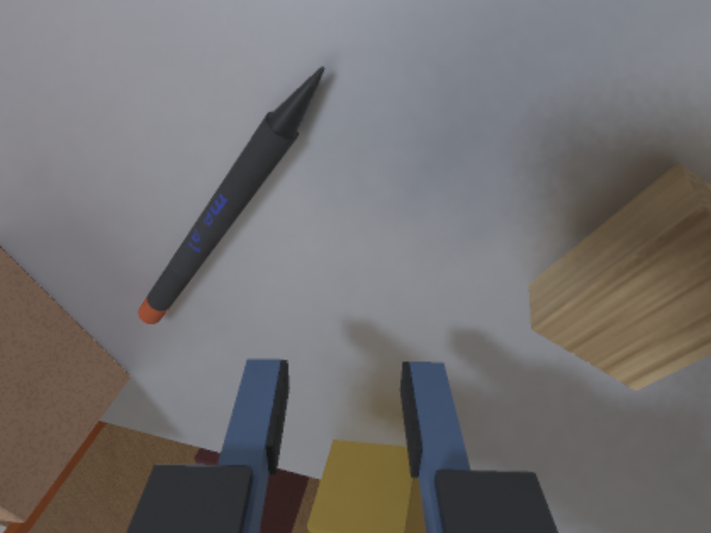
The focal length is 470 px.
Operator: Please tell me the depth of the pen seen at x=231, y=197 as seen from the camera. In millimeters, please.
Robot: 132
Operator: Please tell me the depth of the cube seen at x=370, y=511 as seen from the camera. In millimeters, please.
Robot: 191
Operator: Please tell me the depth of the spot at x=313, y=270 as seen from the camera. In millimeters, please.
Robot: 155
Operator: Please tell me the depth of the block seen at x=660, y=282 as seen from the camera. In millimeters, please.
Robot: 106
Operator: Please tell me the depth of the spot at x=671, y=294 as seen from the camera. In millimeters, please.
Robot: 107
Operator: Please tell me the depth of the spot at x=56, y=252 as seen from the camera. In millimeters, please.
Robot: 182
